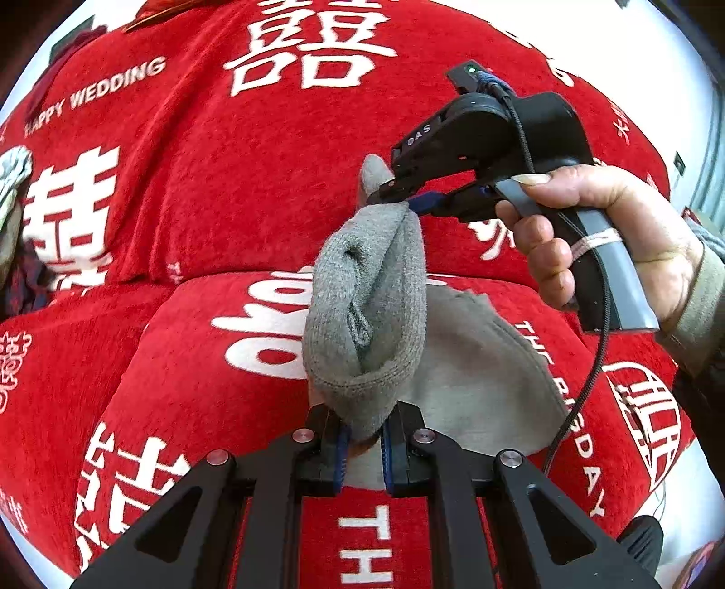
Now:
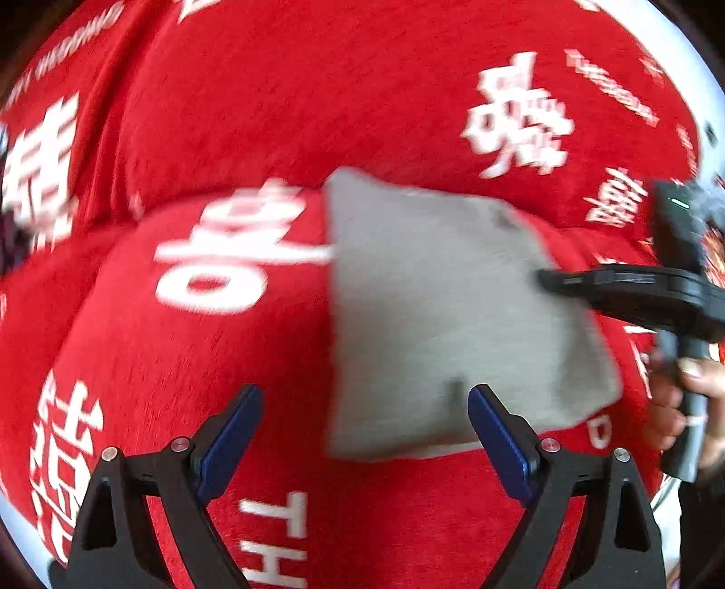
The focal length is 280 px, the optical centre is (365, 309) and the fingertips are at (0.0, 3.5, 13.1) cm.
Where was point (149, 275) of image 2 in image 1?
[208, 338]
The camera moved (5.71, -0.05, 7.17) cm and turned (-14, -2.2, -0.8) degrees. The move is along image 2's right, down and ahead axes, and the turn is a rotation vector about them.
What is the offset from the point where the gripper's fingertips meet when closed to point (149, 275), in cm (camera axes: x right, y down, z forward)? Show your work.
Same point in image 1: (208, 338)
Lens distortion: too large to triangulate
Depth ≈ 23.2 cm
Right of the camera ≈ -23.0 cm
Down from the camera ≈ -3.6 cm
Offset = (right, down, depth) - fingertips = (-23.0, -3.6, 23.2) - (0.0, 3.5, 13.1) = (-23.0, -7.1, 10.1) cm
If I closed now, would that point be between the fingertips? no
